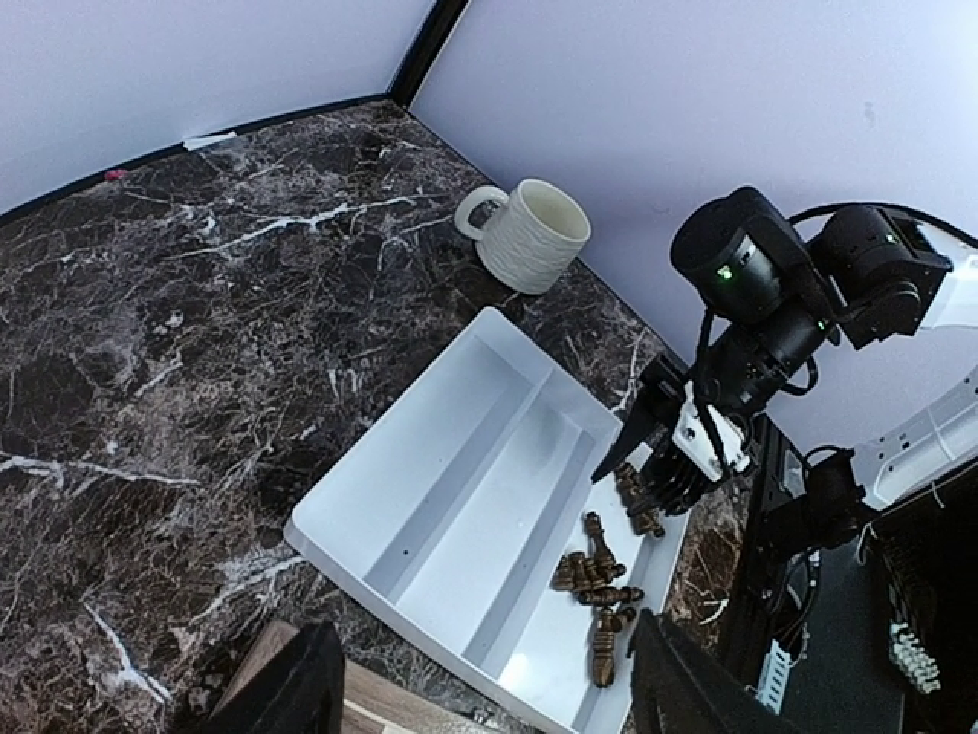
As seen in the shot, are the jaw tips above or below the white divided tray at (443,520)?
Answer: below
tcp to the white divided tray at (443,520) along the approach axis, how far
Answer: 22.5cm
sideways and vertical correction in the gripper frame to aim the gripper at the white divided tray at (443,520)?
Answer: 2.7cm to the left, 15.8cm down
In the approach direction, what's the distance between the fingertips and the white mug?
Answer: 44.4cm
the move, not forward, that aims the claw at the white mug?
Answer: 5.6cm to the right, 0.9cm up
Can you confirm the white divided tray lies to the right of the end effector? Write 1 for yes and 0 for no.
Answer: 0
